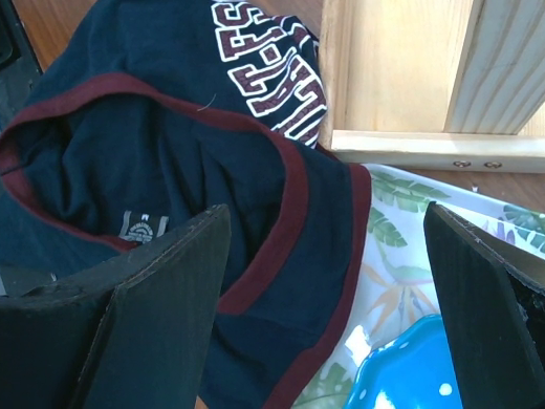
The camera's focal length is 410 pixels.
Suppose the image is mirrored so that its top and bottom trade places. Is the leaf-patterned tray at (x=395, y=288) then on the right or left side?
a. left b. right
b. right
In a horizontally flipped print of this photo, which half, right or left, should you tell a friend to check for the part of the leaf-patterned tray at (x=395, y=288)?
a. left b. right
a. left
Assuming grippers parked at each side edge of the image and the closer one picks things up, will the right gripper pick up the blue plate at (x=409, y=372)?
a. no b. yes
b. yes
